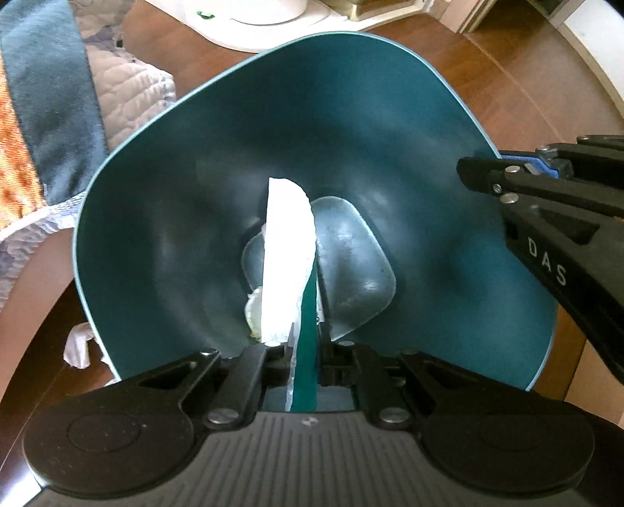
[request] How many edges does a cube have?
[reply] Twelve
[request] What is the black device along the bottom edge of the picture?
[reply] A robot gripper
[request] is the spot at pixel (x=515, y=69) behind the spot at pixel (x=323, y=52) depth-wise
[reply] Yes.
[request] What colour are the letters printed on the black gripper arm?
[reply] White
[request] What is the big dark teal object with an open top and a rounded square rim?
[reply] A bin or basin
